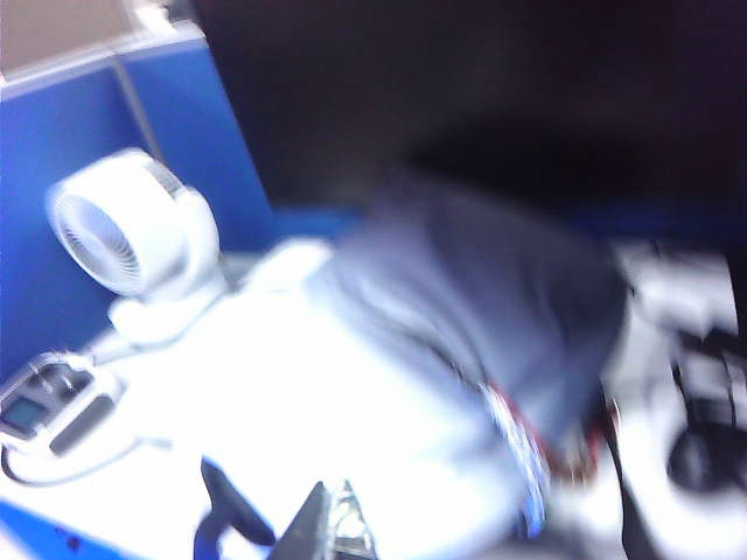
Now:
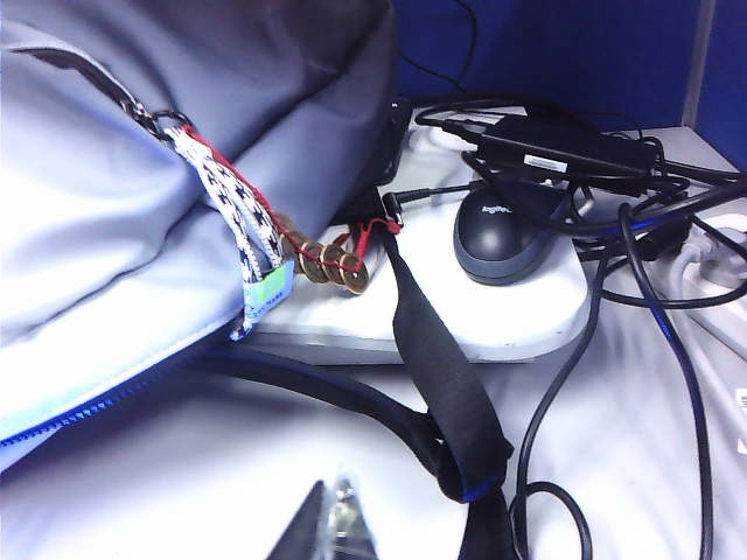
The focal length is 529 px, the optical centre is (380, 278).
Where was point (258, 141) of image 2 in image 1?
[531, 383]
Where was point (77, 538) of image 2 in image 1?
out of view
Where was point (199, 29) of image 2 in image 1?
[493, 298]
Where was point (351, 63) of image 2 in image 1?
[595, 316]
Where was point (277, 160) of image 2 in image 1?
[543, 398]
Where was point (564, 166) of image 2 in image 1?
out of view
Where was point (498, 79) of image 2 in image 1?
[707, 225]
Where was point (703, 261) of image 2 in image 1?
out of view
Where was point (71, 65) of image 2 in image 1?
[423, 335]
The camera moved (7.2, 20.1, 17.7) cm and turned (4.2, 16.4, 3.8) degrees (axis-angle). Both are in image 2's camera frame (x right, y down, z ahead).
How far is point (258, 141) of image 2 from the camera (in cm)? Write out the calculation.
Same point in image 1: (531, 383)
Lens distortion: small
Corrected for the turn = (531, 383) rotated by (-4.2, -16.4, -3.8) degrees = (385, 414)
Parallax in y = 414 − 141 = 273 px
Pixels from centre = 414 − 278 = 136 px
Depth = (focal length × move down − pixels from centre × move ahead) ÷ parallax = (529 × 20.1 − 136 × 17.7) ÷ 273 = (10632.9 − 2407.2) ÷ 273 = 8225.7 ÷ 273 = 30.1 cm
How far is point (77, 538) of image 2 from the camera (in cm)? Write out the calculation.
Same point in image 1: out of view, so can't triangulate
Depth by eye ≈ 26.2 cm
